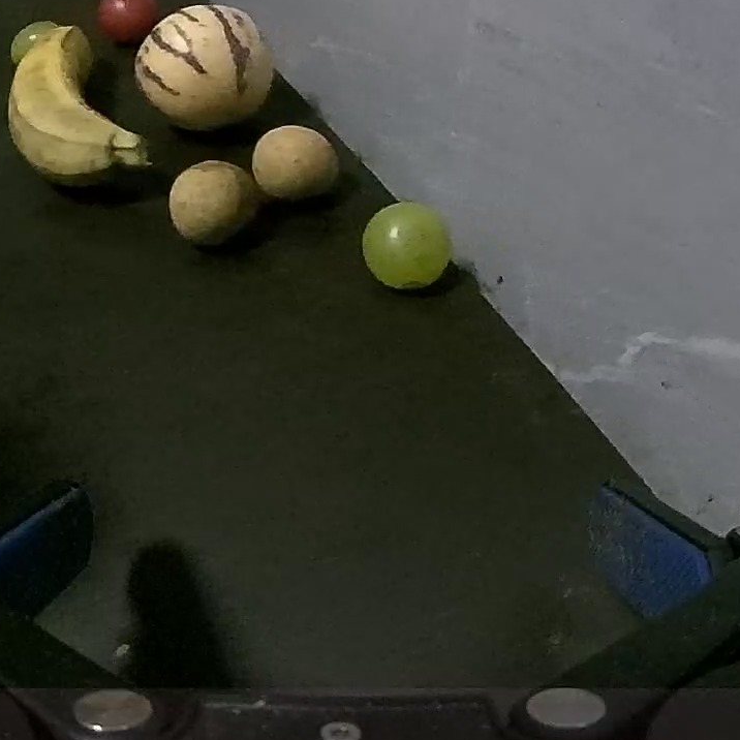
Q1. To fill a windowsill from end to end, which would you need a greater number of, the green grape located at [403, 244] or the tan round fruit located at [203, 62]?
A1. the green grape

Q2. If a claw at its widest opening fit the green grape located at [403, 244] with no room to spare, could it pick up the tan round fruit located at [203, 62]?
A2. no

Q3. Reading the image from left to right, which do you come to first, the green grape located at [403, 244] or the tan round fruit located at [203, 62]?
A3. the tan round fruit

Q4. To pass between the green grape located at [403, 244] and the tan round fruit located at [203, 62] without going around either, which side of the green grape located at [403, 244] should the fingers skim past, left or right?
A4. left

